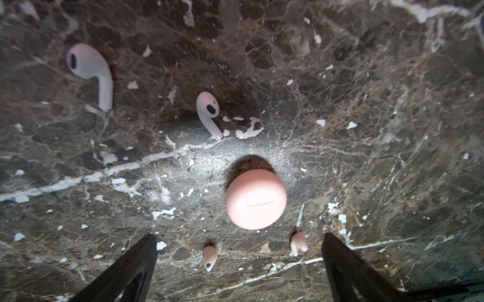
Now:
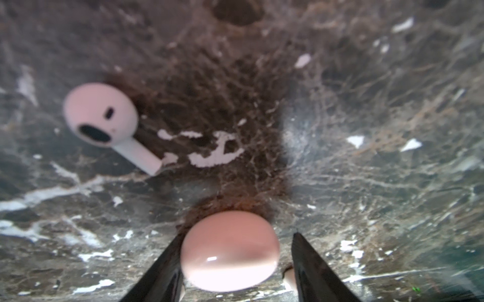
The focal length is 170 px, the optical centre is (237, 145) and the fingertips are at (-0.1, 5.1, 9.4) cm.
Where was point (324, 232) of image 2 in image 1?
[315, 194]
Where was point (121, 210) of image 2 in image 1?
[191, 170]
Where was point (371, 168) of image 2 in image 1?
[333, 140]
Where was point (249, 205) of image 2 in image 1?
[266, 167]
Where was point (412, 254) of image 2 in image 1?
[383, 220]
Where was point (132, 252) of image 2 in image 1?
[188, 210]
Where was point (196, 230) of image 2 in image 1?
[236, 181]
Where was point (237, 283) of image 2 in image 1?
[261, 221]
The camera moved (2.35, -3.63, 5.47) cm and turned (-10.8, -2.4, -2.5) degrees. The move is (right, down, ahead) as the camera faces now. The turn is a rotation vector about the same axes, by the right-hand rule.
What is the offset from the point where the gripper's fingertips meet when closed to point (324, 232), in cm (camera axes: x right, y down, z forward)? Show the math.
In image 1: (315, 194)
Lens distortion: small
Corrected for the turn = (315, 194) rotated by (10.8, 2.4, 2.5) degrees = (319, 165)
Parallax in y = 165 - 232 = -67 px
Pixels from centre = 165 - 145 = 20 px
Depth = (focal length * move down - pixels from centre * move ahead) / parallax = (170 * (-3.63) - 20 * 5.47) / (-67) = (-617.1 - 109.4) / (-67) = -726.5 / (-67) = 10.8 cm
Right of the camera ~ 5.6 cm
Down from the camera ~ 5.2 cm
From the fingertips = (right, down, depth) - fingertips = (5.6, 5.2, 10.8) - (-0.1, 5.1, 9.4) = (5.7, 0.1, 1.4) cm
Is that point where the fingertips would close? no
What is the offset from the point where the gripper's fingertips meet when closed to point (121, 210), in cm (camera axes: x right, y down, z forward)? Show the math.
In image 1: (191, 170)
Lens distortion: small
Corrected for the turn = (191, 170) rotated by (10.8, 2.4, 2.5) degrees = (199, 136)
Parallax in x = 199 - 121 = 78 px
Pixels from centre = 199 - 237 = -38 px
Depth = (focal length * move right - pixels from centre * move ahead) / parallax = (170 * 2.35 - (-38) * 5.47) / 78 = (399.5 - (-207.86)) / 78 = 607.36 / 78 = 7.8 cm
Right of the camera ~ -5.3 cm
Down from the camera ~ 2.8 cm
From the fingertips = (right, down, depth) - fingertips = (-5.3, 2.8, 7.8) - (-0.1, 5.1, 9.4) = (-5.2, -2.3, -1.6) cm
Is that point where the fingertips would close? no
